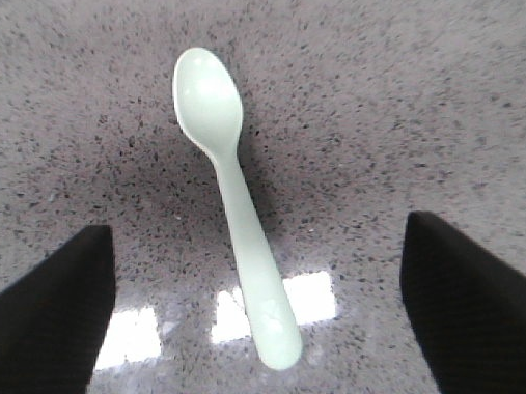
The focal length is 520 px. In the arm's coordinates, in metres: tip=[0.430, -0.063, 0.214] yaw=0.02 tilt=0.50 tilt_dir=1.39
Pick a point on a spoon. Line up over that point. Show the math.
Spoon: at (206, 97)
Going straight down, the gripper lands at: (218, 214)
Gap right in the image ≈ -0.008 m
Gap up in the image ≈ 0.058 m
Image right, in the arm's axes = (cos(yaw), sin(yaw)) = (cos(0.02), sin(0.02)) = (1.000, 0.020)
Image up, in the arm's axes = (-sin(yaw), cos(yaw)) = (-0.020, 1.000)
Move = gap right · image right + gap up · image up = -0.008 · (1.000, 0.020) + 0.058 · (-0.020, 1.000) = (-0.009, 0.058) m
Target = tip + move = (0.430, -0.063) + (-0.009, 0.058) = (0.421, -0.005) m
Length of the move = √((-0.009)² + 0.058²) = 0.059 m
Lined up to begin with (within 0.02 m)? 0.059 ≥ 0.02, so no
